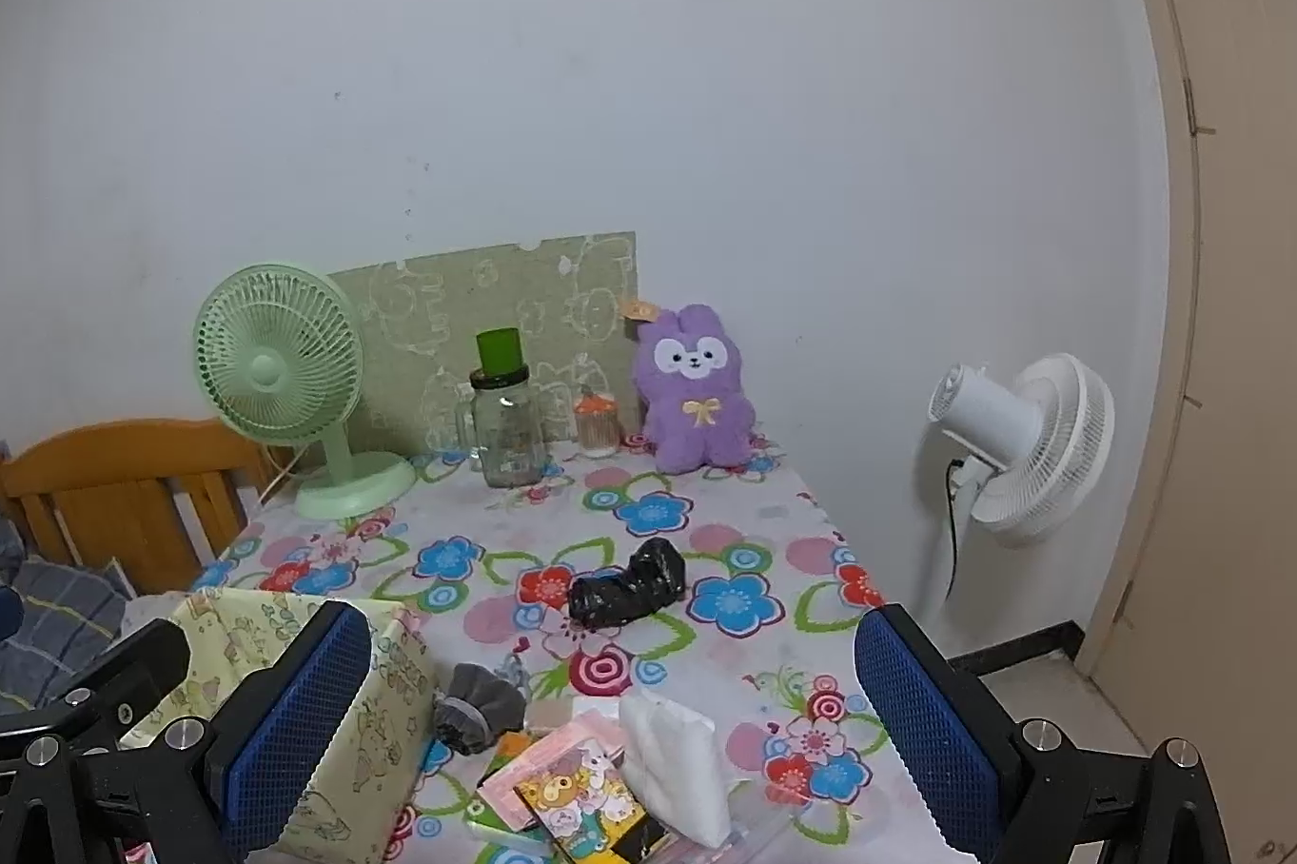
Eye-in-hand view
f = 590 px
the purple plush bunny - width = 11.9 centimetres
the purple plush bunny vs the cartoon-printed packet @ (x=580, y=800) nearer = The cartoon-printed packet
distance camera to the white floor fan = 62.9 centimetres
